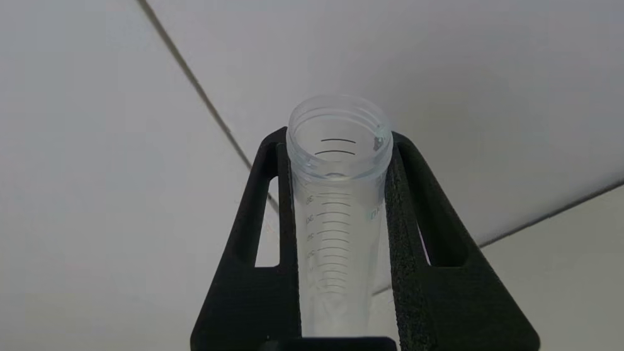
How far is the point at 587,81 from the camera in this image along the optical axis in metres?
0.35

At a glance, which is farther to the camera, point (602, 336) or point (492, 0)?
point (602, 336)

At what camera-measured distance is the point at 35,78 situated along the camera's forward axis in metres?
0.23

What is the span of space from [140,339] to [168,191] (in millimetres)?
207

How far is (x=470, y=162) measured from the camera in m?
0.38

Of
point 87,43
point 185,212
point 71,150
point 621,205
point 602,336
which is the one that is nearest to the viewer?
point 87,43

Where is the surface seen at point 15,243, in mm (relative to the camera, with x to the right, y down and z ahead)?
(-227, 52, 306)

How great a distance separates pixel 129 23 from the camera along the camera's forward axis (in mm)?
227

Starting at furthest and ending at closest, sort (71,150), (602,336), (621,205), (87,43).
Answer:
(621,205), (602,336), (71,150), (87,43)

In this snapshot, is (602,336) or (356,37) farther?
(602,336)

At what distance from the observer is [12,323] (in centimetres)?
36.3

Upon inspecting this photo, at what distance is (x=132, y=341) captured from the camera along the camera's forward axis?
1.388 feet

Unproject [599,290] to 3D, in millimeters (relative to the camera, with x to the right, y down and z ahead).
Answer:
(281, 113, 406)

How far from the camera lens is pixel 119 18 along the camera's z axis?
22.4cm

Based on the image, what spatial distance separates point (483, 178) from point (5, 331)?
466 mm

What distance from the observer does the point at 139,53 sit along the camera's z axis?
23.8cm

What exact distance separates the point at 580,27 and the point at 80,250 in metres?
0.44

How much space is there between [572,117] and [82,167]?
41.1 cm

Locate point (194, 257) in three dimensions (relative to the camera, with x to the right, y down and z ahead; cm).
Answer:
(-10.5, 7.3, 36.3)

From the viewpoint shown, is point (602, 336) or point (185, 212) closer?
point (185, 212)

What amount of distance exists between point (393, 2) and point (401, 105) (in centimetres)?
8.1

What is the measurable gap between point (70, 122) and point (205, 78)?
91 millimetres

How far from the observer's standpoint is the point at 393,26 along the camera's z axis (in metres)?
0.27
